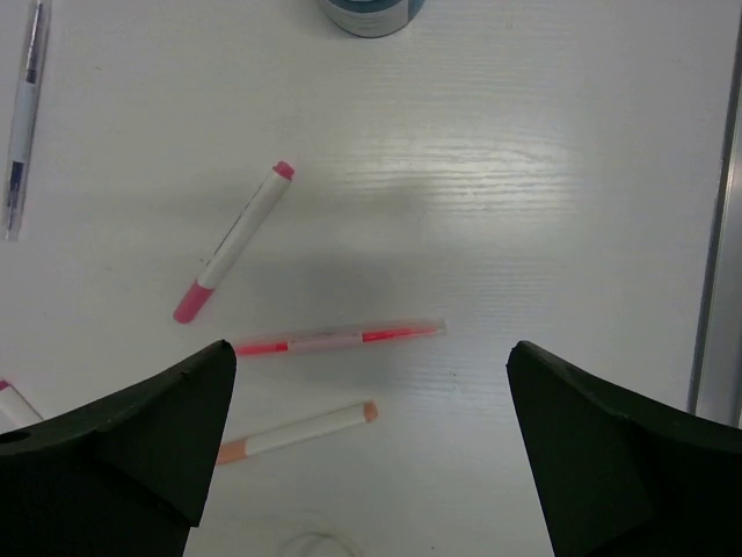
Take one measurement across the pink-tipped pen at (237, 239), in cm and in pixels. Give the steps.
Physical span ≈ 12.5 cm
Edges: (181, 322), (288, 164)
Apparent span = √((288 - 181)² + (322 - 164)²) = 191 px
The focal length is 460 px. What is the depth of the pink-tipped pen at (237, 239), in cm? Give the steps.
Depth = focal length × physical span / apparent span = 460 × 12.5 / 191 = 30.1 cm
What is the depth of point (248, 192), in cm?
28.2
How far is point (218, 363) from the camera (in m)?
0.133
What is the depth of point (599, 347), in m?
0.287
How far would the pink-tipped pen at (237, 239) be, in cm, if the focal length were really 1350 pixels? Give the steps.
Depth = focal length × physical span / apparent span = 1350 × 12.5 / 191 = 88.4 cm
